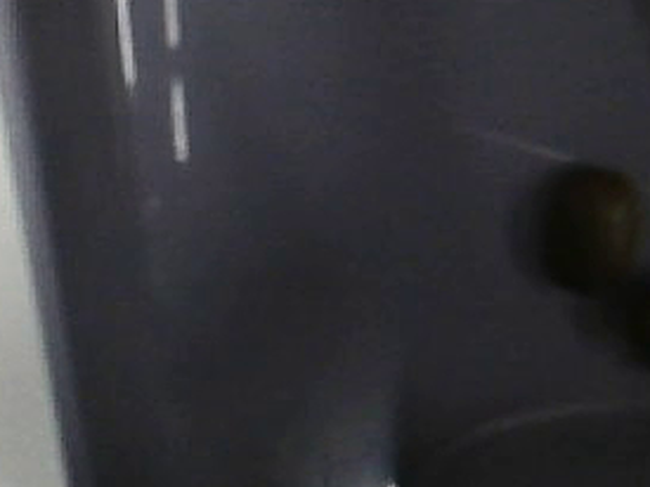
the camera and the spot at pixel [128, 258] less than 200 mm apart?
yes
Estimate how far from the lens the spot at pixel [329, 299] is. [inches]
Estimated at 5.5 in.
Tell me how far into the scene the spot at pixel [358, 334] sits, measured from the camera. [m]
That's 0.140 m.
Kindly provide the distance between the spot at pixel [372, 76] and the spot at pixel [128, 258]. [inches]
roughly 1.4 in
